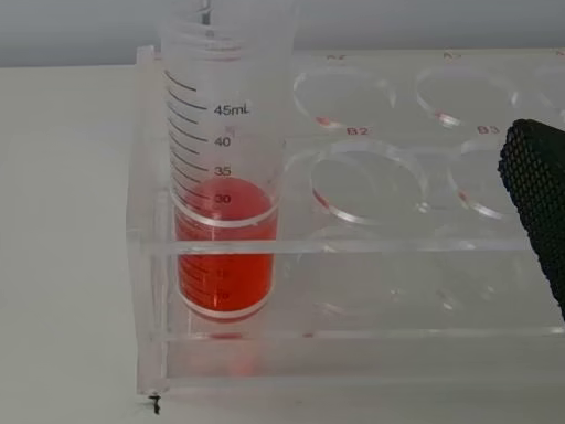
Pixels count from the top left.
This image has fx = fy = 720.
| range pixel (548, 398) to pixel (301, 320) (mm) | 77 |
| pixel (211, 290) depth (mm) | 198 |
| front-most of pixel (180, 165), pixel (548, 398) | pixel (180, 165) |
